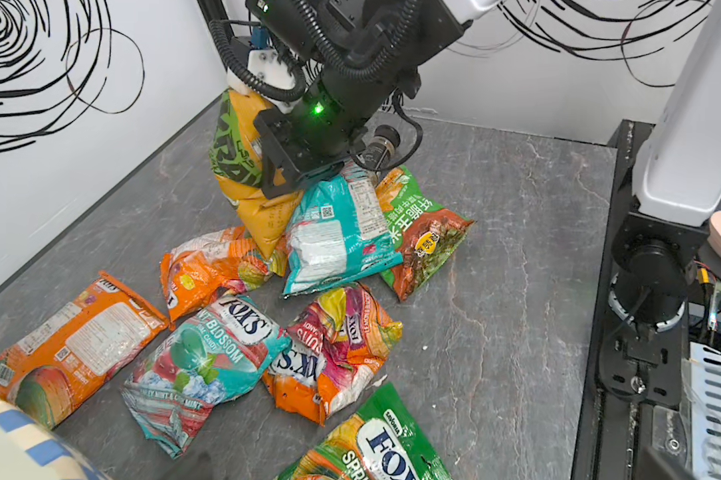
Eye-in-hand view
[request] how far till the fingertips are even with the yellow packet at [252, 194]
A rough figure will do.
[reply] It's 36 cm.
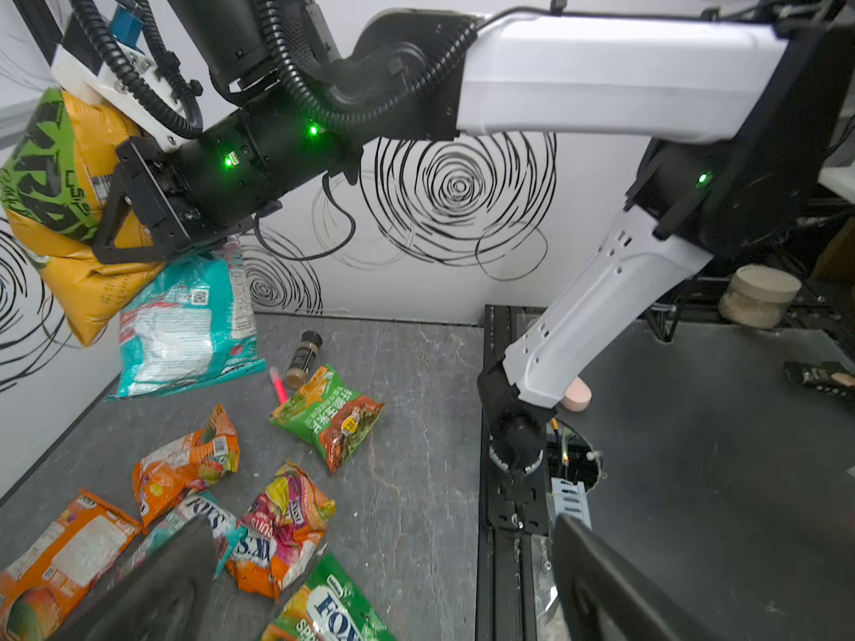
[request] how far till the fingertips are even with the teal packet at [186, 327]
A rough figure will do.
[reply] It's 19 cm.
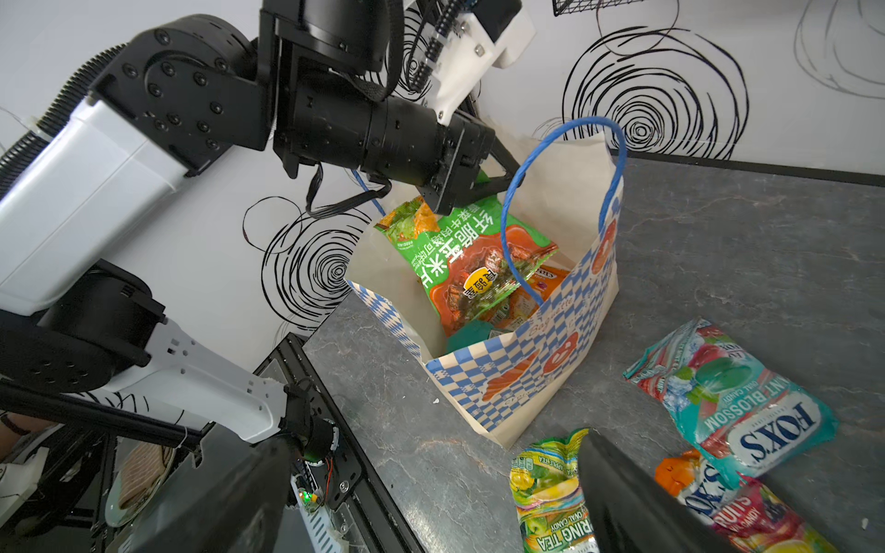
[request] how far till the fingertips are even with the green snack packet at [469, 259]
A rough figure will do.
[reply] It's 18 cm.
